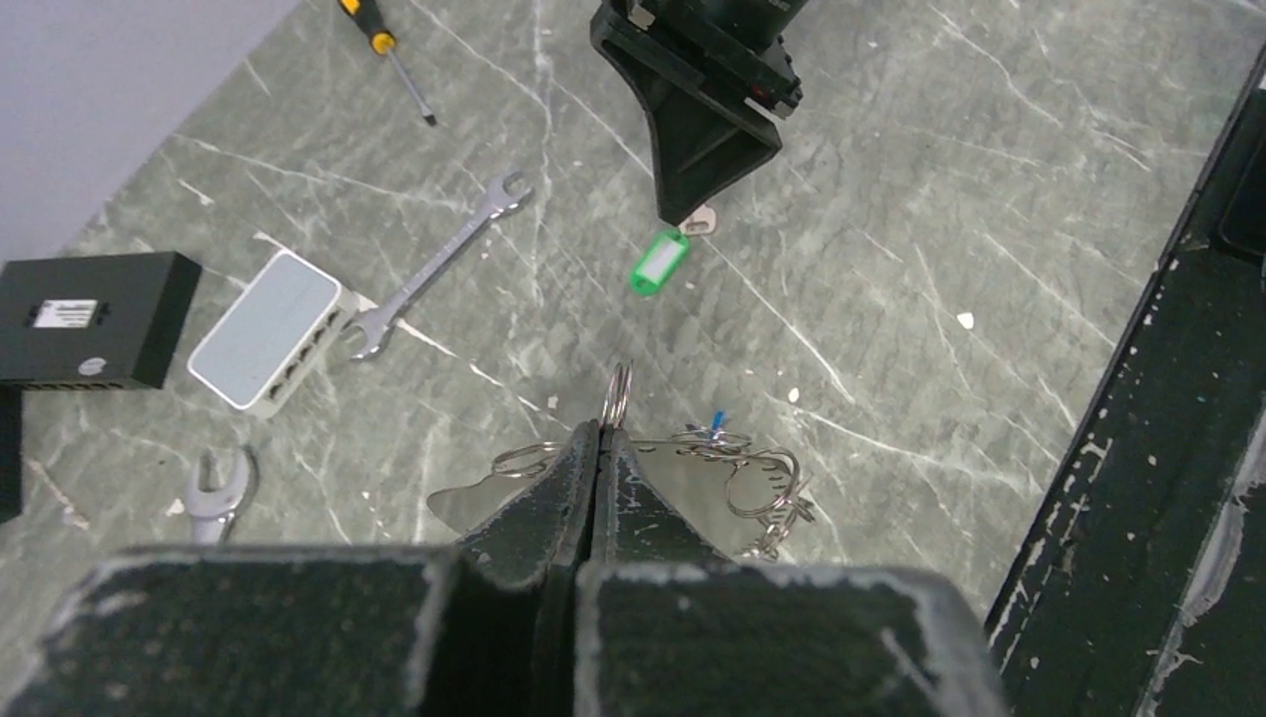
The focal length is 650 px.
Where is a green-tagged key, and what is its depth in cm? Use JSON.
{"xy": [671, 247], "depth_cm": 41.5}
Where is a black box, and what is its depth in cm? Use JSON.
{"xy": [94, 309], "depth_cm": 46.1}
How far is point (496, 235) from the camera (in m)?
0.448
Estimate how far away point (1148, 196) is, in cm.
37.1
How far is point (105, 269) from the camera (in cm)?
47.5
